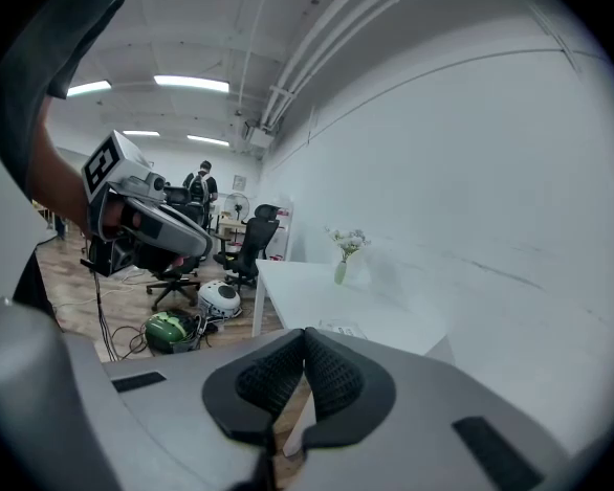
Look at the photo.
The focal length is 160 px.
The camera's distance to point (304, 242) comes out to one hundred ninety-eight centimetres.
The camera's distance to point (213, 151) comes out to four hundred sixty-eight centimetres.
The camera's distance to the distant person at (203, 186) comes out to two hundred thirty-five centimetres.
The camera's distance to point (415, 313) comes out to seventy-one centimetres.
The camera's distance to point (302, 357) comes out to nine centimetres.
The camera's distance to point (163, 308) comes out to one hundred thirty-eight centimetres.
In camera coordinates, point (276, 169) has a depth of three hundred seventy-two centimetres.
